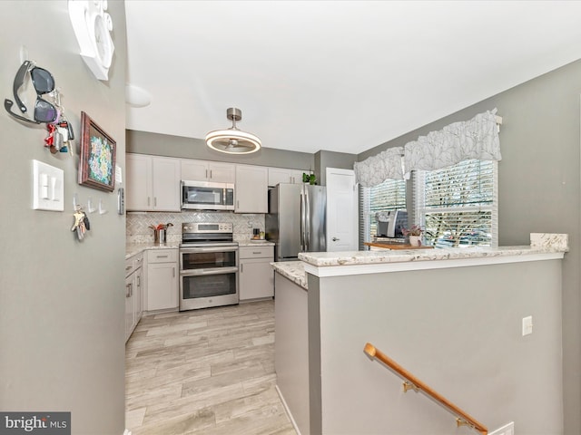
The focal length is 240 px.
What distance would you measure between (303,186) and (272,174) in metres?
0.62

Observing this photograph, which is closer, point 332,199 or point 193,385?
point 193,385

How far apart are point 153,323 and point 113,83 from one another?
2886 mm

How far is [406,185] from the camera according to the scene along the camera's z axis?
3365 mm

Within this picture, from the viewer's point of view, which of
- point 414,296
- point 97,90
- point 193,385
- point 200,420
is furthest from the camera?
point 193,385

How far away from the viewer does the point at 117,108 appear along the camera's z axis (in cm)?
129

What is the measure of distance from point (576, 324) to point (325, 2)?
9.22 feet

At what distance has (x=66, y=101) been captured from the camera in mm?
835

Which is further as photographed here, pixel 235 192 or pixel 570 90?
pixel 235 192

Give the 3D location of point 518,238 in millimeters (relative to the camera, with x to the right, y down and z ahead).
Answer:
(1975, 185, 2074)

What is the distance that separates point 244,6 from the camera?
55.0 inches

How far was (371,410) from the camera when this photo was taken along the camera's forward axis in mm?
1224

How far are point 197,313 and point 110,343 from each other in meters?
2.41

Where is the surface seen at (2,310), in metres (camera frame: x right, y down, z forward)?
(-0.66, 0.21, 0.55)

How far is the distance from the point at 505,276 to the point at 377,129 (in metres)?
2.31

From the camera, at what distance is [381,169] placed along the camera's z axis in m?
3.61

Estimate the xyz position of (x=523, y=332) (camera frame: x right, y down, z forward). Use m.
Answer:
(1.63, 0.80, 1.68)

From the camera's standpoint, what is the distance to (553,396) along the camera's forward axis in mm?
1839

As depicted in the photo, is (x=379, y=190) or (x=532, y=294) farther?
(x=379, y=190)

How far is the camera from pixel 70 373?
2.77 ft

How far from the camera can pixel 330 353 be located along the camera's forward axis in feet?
3.72

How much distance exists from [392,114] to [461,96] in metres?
0.66

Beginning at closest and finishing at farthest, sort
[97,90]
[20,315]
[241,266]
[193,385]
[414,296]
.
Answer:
1. [20,315]
2. [97,90]
3. [414,296]
4. [193,385]
5. [241,266]
